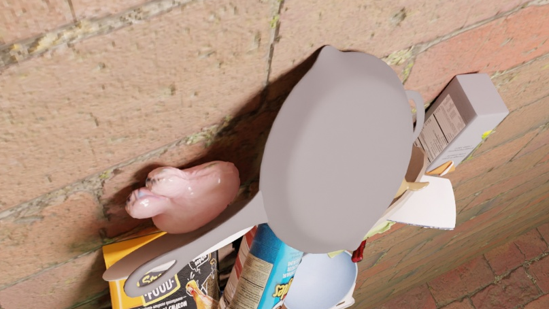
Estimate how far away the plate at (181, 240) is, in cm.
64.5
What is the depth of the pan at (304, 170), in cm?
55.8
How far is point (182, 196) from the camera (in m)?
0.584
